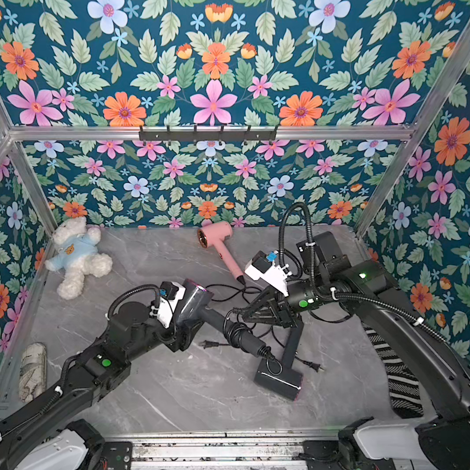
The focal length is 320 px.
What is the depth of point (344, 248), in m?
1.236
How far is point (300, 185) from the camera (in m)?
1.122
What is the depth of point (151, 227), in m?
1.250
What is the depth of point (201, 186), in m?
1.126
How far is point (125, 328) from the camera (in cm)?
56.0
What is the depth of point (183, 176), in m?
1.092
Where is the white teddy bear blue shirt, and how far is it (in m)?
(75, 243), 1.067 m
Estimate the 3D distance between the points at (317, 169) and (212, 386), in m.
0.765
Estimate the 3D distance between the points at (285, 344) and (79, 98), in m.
0.895
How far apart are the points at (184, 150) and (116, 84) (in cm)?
26.8
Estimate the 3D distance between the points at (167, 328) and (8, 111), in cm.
77.5
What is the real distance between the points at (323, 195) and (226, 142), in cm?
41.9
